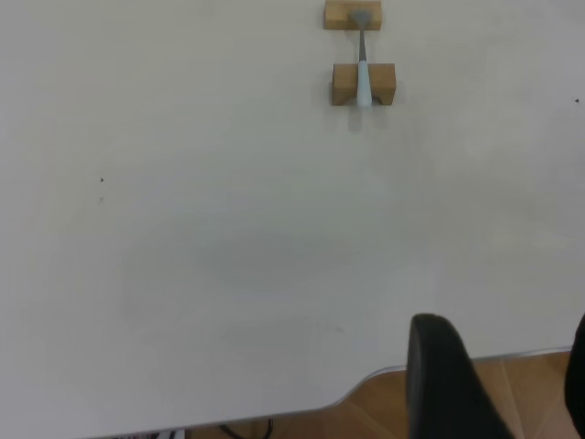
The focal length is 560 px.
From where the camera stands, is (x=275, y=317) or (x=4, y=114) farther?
(x=4, y=114)

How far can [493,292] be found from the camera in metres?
0.489

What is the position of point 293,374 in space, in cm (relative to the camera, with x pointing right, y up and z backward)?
(0.1, -12.8, -46.2)

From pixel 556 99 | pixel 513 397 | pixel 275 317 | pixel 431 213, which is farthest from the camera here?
pixel 513 397

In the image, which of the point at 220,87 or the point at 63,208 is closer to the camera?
the point at 63,208

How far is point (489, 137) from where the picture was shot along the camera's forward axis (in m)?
0.559

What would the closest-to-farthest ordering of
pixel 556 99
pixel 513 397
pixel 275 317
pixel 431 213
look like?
pixel 275 317 → pixel 431 213 → pixel 556 99 → pixel 513 397

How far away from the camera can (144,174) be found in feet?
1.803

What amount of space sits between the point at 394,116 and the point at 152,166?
247 millimetres

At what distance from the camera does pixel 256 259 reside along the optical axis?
507 millimetres

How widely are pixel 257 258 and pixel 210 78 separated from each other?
214 mm

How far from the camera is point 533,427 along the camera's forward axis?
4.586 ft

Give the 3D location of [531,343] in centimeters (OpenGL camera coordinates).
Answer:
(19.9, -10.3, -46.9)

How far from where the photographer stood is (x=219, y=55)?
2.011ft

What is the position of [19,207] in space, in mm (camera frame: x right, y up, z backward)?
(-256, 12, -536)

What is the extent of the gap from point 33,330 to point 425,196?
0.368 m

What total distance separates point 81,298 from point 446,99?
402 mm

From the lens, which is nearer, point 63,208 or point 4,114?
point 63,208

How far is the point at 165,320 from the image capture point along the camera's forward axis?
0.484 m

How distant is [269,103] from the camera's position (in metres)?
0.584

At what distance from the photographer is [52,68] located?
610 mm

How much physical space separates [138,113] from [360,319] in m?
0.308

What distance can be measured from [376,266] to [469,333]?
0.095 metres
